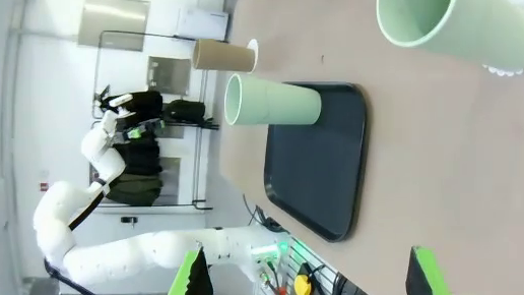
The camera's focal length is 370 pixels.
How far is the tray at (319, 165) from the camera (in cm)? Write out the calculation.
Physical size ≈ 26.6 cm
Edge pixels: (306, 227), (324, 82)
Size in the image = √((324 − 306)² + (227 − 82)²) = 146 px
Distance = focal length × physical size / size in the image = 370 × 26.6 / 146 = 67.4 cm
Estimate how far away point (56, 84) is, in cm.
347.6
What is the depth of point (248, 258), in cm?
106.0
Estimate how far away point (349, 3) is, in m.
0.594
